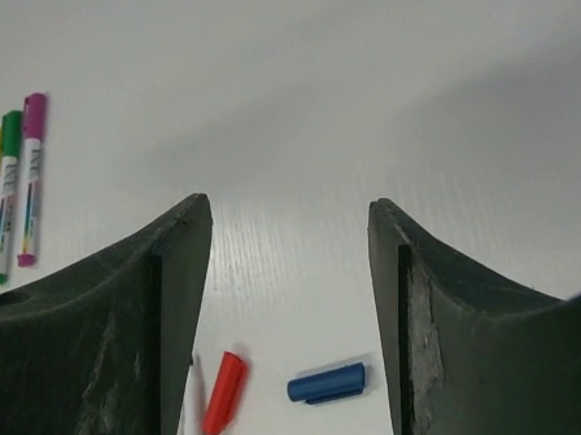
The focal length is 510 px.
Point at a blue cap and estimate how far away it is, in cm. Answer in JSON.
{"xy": [344, 382], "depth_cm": 25.2}
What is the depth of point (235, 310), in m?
0.29
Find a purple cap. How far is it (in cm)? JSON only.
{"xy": [35, 101], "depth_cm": 41.0}
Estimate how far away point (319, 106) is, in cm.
31.8
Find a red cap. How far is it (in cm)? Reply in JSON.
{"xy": [231, 376], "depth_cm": 27.5}
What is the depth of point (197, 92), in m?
0.36
